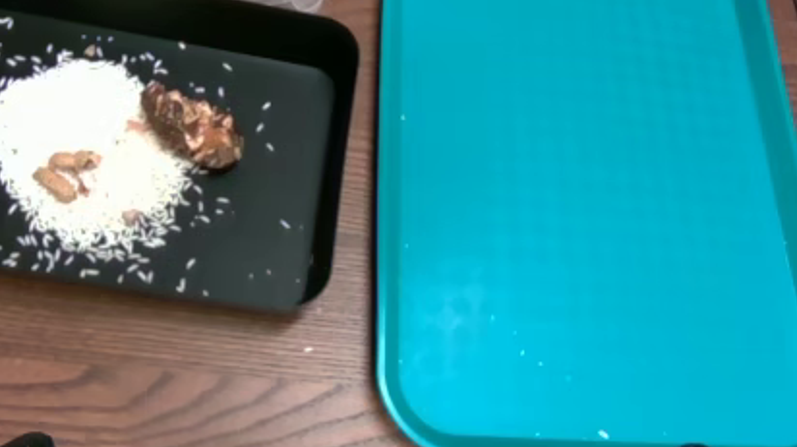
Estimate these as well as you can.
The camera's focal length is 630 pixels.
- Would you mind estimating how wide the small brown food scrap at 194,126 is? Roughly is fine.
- To fit around the small brown food scrap at 194,126, the fingers should spread 4 centimetres.
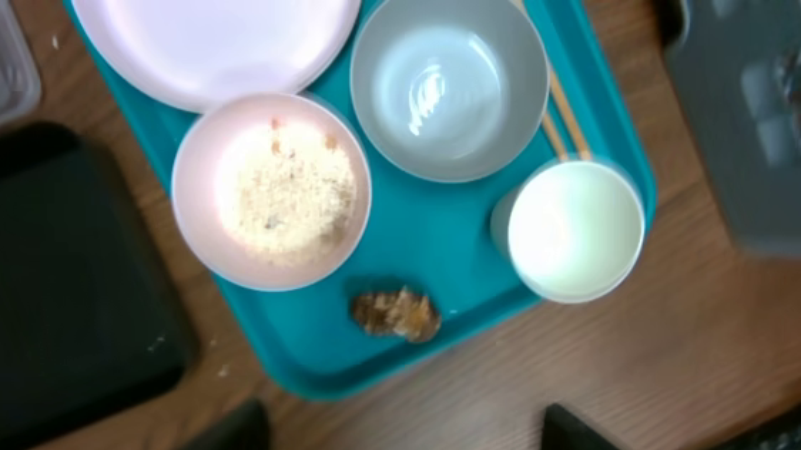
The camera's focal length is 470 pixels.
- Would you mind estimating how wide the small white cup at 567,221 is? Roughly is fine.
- To fit around the small white cup at 567,221, the fingers should spread 8 centimetres.
